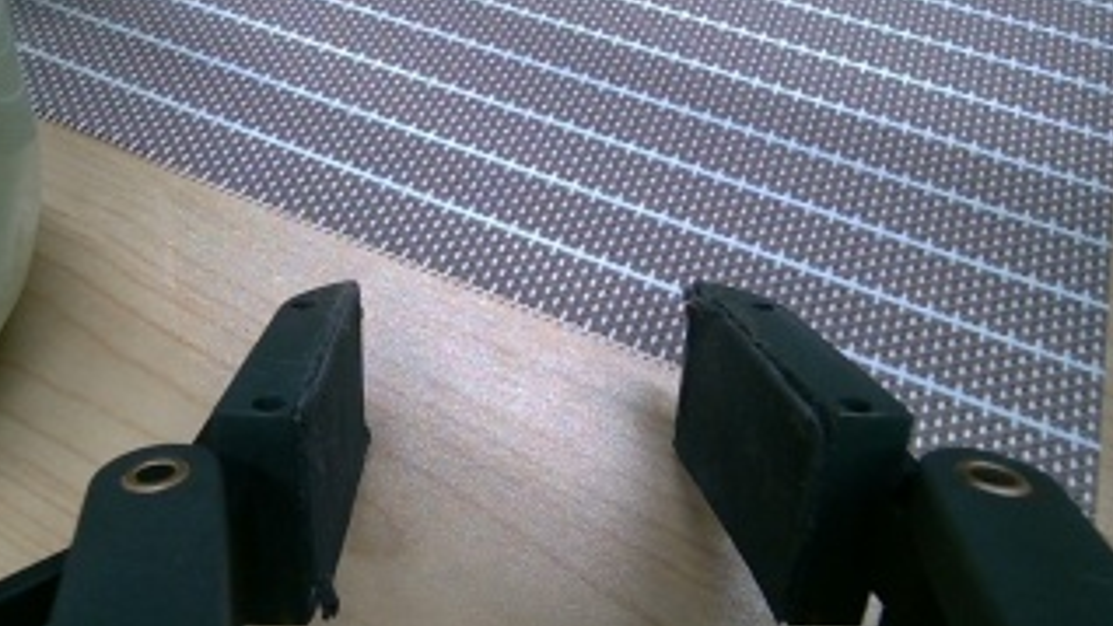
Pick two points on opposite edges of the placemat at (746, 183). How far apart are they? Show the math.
Actual span ≈ 17.1 cm
Opposite edges: (131, 148), (1109, 204)
Apparent span = sqrt((1109 - 131)^2 + (204 - 148)^2) = 980 px
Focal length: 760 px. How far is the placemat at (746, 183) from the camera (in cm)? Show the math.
Depth = focal length * actual span / apparent span = 760 * 17.1 / 980 = 13.3 cm
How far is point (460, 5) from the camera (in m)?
0.155
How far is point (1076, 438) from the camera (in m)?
0.108
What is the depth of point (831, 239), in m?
0.125
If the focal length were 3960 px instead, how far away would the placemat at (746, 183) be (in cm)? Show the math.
Depth = focal length * actual span / apparent span = 3960 * 17.1 / 980 = 69.1 cm
